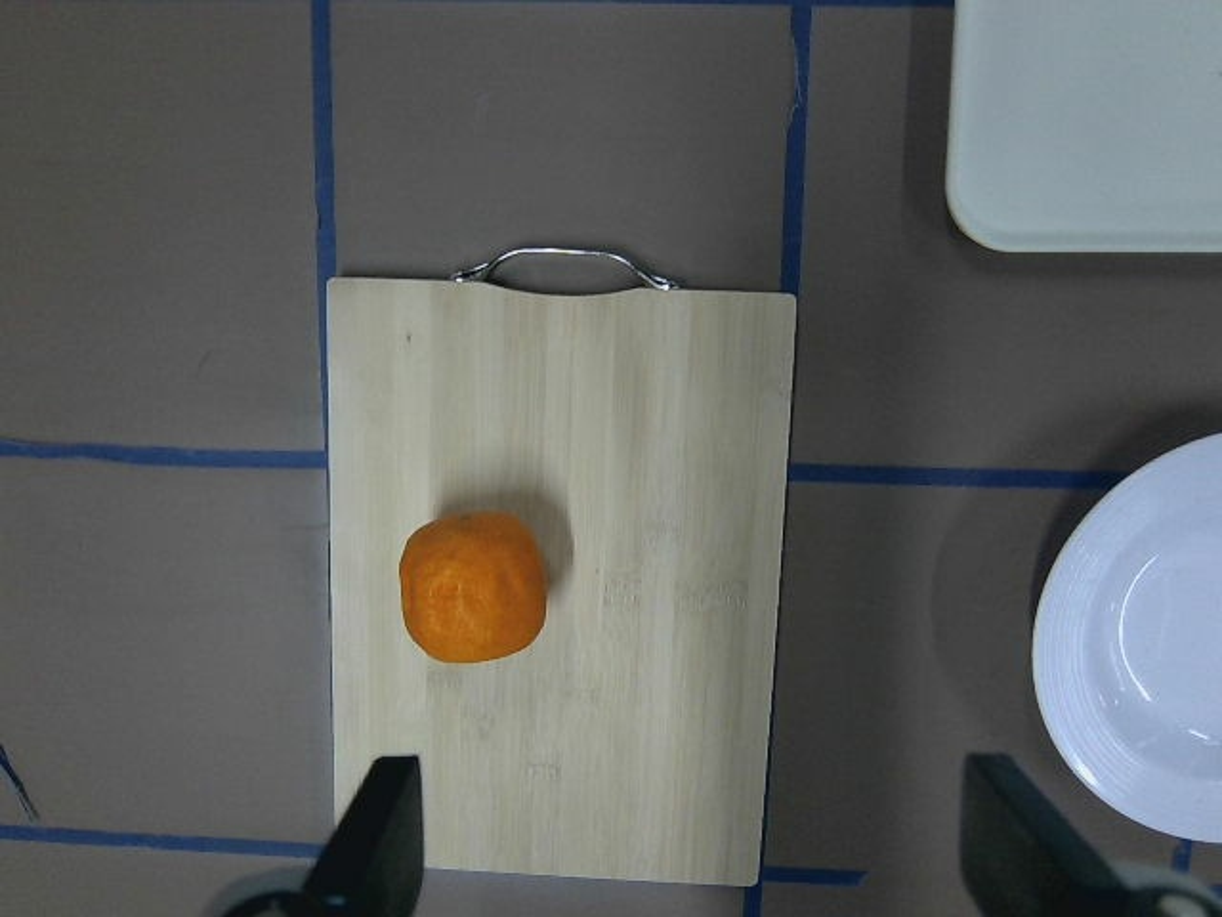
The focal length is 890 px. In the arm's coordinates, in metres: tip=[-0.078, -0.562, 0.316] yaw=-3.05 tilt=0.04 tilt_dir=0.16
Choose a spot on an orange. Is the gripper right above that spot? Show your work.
Orange: at (472, 577)
Going straight down, the gripper lands at: (665, 502)
Gap right in the picture ~ -0.090 m
Gap up in the picture ~ -0.024 m
Picture right, in the arm's axes = (cos(yaw), sin(yaw)) = (cos(-3.05), sin(-3.05)) = (-0.996, -0.091)
Picture up, in the arm's axes = (-sin(yaw), cos(yaw)) = (0.091, -0.996)
Move = gap right * picture right + gap up * picture up = -0.090 * (-0.996, -0.091) + (-0.024) * (0.091, -0.996) = (0.087, 0.032) m
Goal = tip + move = (-0.078, -0.562) + (0.087, 0.032) = (0.009, -0.530) m
Distance to move = sqrt(0.087**2 + 0.032**2) = 0.093 m
Lined up (within 0.02 m)? 0.093 >= 0.02, so no
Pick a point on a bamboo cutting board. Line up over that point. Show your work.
Bamboo cutting board: at (621, 419)
Going straight down, the gripper lands at: (665, 502)
Gap right in the picture ~ -0.022 m
Gap up in the picture ~ 0.044 m
Picture right, in the arm's axes = (cos(yaw), sin(yaw)) = (cos(-3.05), sin(-3.05)) = (-0.996, -0.091)
Picture up, in the arm's axes = (-sin(yaw), cos(yaw)) = (0.091, -0.996)
Move = gap right * picture right + gap up * picture up = -0.022 * (-0.996, -0.091) + 0.044 * (0.091, -0.996) = (0.026, -0.042) m
Goal = tip + move = (-0.078, -0.562) + (0.026, -0.042) = (-0.052, -0.604) m
Distance to move = sqrt(0.026**2 + (-0.042)**2) = 0.049 m
Already lined up (within 0.02 m)? 0.049 >= 0.02, so no
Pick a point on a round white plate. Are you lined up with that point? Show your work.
Round white plate: at (1127, 654)
Going straight down, the gripper lands at: (665, 502)
Gap right in the picture ~ 0.242 m
Gap up in the picture ~ -0.084 m
Picture right, in the arm's axes = (cos(yaw), sin(yaw)) = (cos(-3.05), sin(-3.05)) = (-0.996, -0.091)
Picture up, in the arm's axes = (-sin(yaw), cos(yaw)) = (0.091, -0.996)
Move = gap right * picture right + gap up * picture up = 0.242 * (-0.996, -0.091) + (-0.084) * (0.091, -0.996) = (-0.249, 0.062) m
Goal = tip + move = (-0.078, -0.562) + (-0.249, 0.062) = (-0.327, -0.500) m
Distance to move = sqrt((-0.249)**2 + 0.062**2) = 0.257 m
Lined up (within 0.02 m)? 0.257 >= 0.02, so no
